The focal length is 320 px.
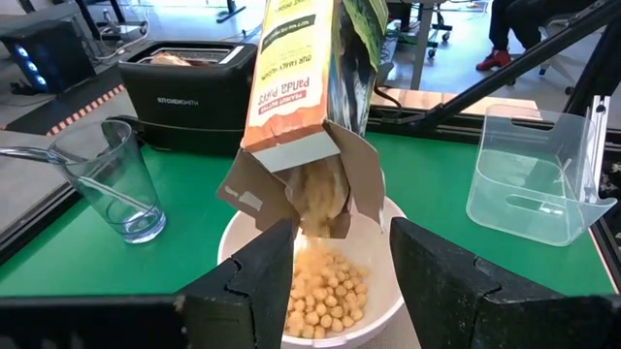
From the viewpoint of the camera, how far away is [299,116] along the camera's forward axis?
0.148m

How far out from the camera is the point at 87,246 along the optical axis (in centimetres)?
42.5

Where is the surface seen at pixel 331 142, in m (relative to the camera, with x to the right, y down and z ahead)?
(0.009, -0.017, 0.153)

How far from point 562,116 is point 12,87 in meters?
3.924

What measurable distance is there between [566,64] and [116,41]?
15.083ft

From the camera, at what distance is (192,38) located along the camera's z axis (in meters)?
3.685

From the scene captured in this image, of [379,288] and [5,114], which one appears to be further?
[5,114]

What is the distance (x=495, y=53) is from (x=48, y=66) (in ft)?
12.423

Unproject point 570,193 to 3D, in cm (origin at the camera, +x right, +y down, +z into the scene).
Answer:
(37.3, 2.3, 45.2)

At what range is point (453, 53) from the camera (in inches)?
117.75

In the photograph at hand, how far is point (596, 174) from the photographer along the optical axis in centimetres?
43.1

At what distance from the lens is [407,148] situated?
0.549m

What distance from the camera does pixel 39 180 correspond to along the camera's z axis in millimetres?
1862

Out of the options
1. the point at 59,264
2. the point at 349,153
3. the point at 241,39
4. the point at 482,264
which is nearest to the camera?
the point at 482,264

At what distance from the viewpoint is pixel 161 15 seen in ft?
14.413

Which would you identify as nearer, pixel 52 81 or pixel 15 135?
pixel 15 135

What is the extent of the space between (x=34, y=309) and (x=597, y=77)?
2.018ft
